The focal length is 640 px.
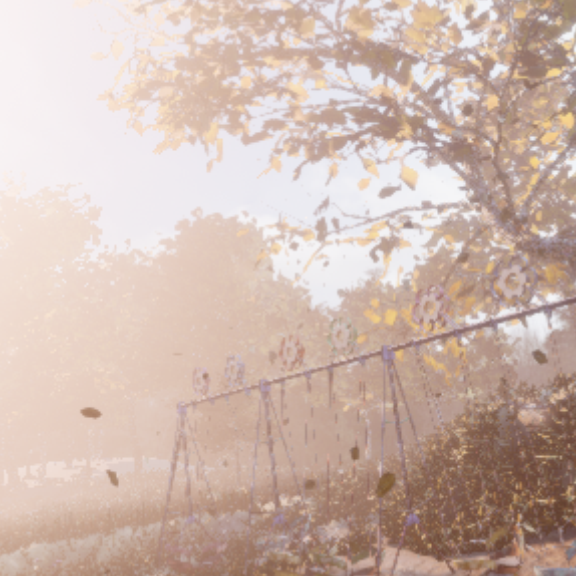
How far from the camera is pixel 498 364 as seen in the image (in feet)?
188

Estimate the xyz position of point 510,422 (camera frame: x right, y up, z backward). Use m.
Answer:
(7.79, -4.69, -21.13)

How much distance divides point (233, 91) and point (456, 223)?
2331 cm

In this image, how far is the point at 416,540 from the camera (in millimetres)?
19811

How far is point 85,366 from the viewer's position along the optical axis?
82.5m

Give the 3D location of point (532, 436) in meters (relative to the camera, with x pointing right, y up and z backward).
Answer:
(8.45, -5.11, -20.76)

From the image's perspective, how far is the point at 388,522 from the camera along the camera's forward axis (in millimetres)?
22366

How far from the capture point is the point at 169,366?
6330cm

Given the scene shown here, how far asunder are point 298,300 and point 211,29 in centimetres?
4411

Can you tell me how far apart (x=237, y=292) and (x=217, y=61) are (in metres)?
41.4

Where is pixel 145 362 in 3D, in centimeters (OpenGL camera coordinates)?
(-1315, -739, -6363)

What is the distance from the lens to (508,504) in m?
18.9

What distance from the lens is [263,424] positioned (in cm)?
5061

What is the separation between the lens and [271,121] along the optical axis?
3192 cm

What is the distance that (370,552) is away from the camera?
1653cm

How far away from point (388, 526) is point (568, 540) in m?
7.07
